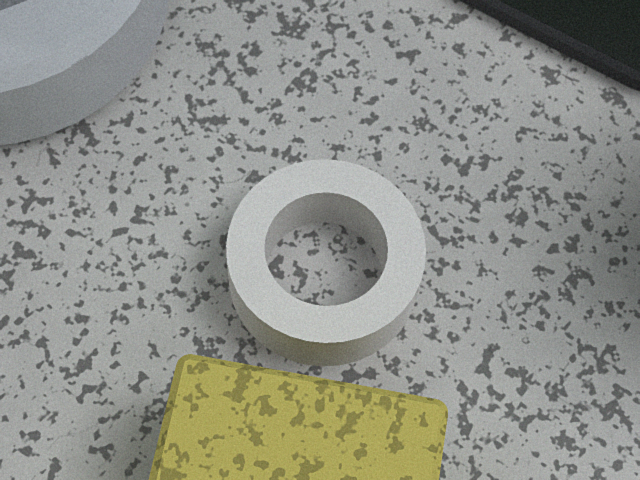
Any idea how far pixel column 282, row 195 is from pixel column 534, row 94 (centimeters)? Around 8.7 cm
Any idea how far pixel column 288, row 59 is from pixel column 33, row 11 (centimeters)? Around 7.7 cm
Any idea how far pixel column 220, row 450 is from pixel column 504, row 292 (centimeters)? Around 10.0 cm
